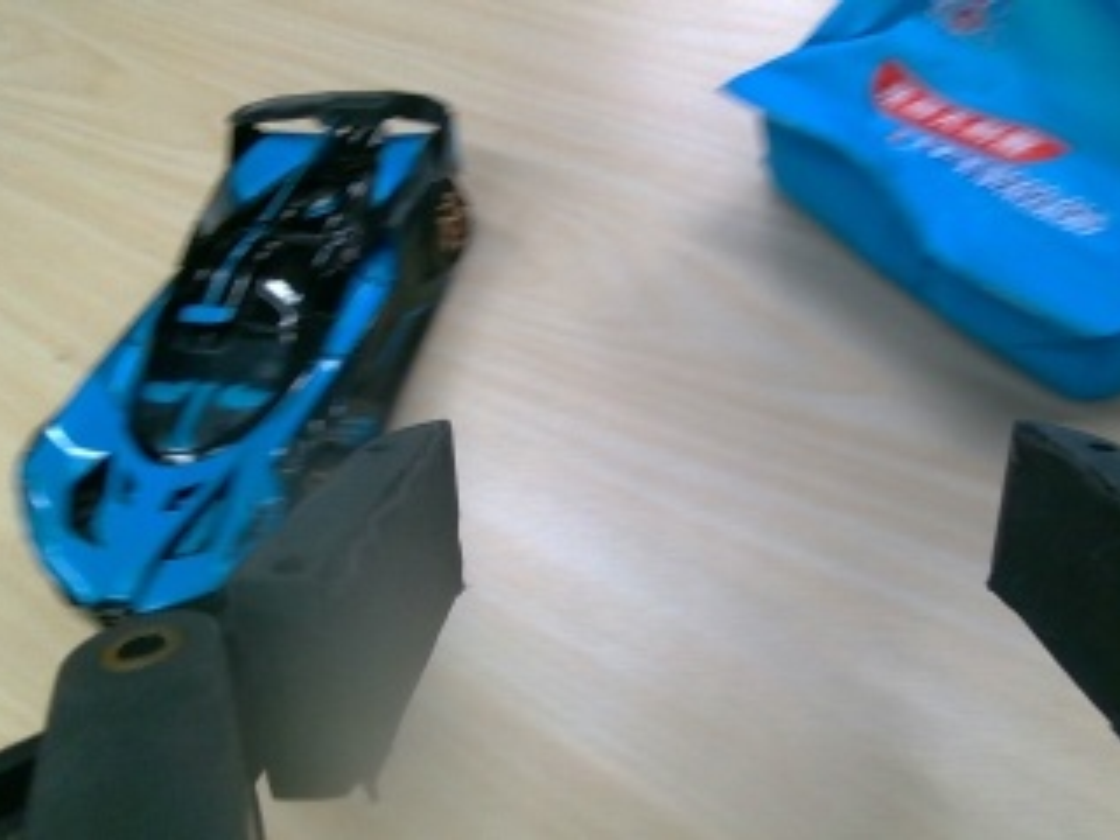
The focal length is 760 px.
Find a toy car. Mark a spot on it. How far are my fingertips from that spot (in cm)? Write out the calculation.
Where the fingertips would meet: at (720, 463), depth ≈ 11.2 cm
Toy car: at (243, 390), depth ≈ 16.6 cm
Ahead = object depth - fingertip depth = 16.6 - 11.2 = 5.4 cm
Right of the fingertips ≈ -10.0 cm
Down from the fingertips ≈ -1.3 cm
Straight-line distance = √(ahead² + right² + down²) = √(5.4² + (-10.0)² + (-1.3)²) = 11.4 cm
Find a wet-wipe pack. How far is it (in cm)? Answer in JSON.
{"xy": [1072, 183], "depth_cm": 16.2}
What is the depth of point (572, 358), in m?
0.196
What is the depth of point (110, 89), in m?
0.298
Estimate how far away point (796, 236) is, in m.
0.213
